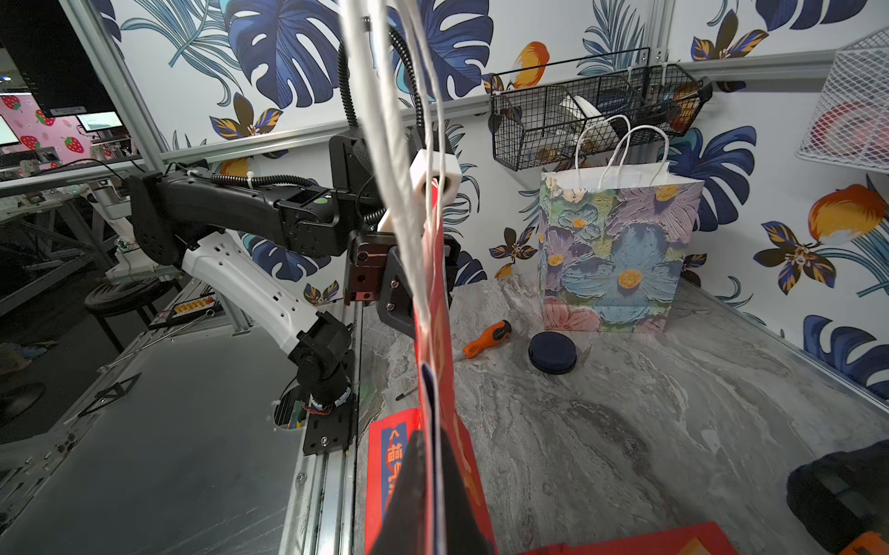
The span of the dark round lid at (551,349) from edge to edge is 8.2 cm.
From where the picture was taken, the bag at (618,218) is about 50.0 cm away.
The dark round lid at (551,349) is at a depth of 55.8 cm.
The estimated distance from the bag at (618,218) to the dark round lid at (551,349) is 23.6 cm.
